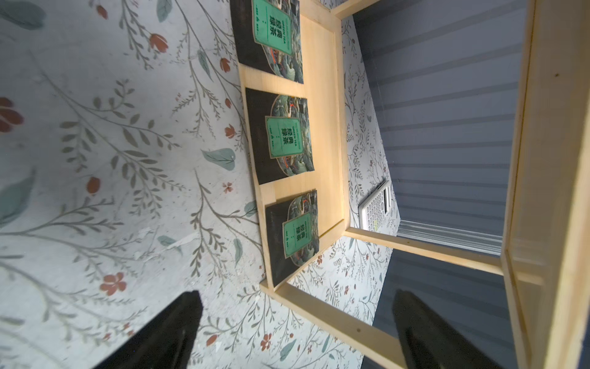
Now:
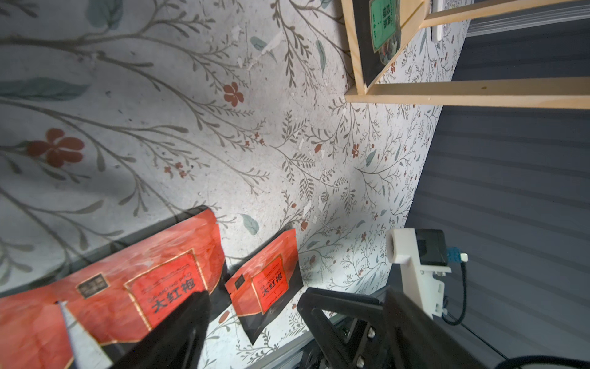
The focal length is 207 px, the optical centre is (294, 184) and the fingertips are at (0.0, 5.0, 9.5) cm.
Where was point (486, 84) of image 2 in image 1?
[361, 327]
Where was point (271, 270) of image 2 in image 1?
out of view
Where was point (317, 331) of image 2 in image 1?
out of view
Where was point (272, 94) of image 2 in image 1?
[165, 283]
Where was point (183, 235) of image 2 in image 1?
out of view
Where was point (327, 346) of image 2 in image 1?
out of view
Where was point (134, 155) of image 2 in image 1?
out of view
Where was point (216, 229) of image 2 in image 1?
out of view
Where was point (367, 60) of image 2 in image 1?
[277, 263]
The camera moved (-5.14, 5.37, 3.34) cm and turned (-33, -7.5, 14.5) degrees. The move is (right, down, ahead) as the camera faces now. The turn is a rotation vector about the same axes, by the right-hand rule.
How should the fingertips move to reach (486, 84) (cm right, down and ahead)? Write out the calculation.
In image 1: (361, 327)
Lens distortion: small
Without the rotation = (361, 327) rotated by (33, 7.5, -14.5) degrees = (395, 173)
Parallax in x = 395 - 486 = -91 px
Pixels from centre = 395 - 294 = 101 px
Depth = (focal length × move right - pixels from centre × move ahead) / parallax = (207 × (-5.14) - 101 × 3.34) / (-91) = (-1063.98 - 337.34) / (-91) = -1401.32 / (-91) = 15.4 cm
Right of the camera ≈ 14.3 cm
Down from the camera ≈ -7.0 cm
Offset = (right, down, depth) - fingertips = (14.3, -7.0, 15.4) - (0.0, 5.0, 9.5) = (14.3, -12.0, 5.9) cm
Between the fingers? no
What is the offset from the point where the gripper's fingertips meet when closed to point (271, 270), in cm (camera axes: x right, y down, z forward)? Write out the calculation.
In image 1: out of view, so can't triangulate
Estimated depth ≈ 19.9 cm
Right of the camera ≈ -2.2 cm
Down from the camera ≈ 7.8 cm
Offset = (right, down, depth) - fingertips = (-2.2, 7.8, 19.9) - (0.0, 5.0, 9.5) = (-2.2, 2.8, 10.4) cm
Between the fingers? no
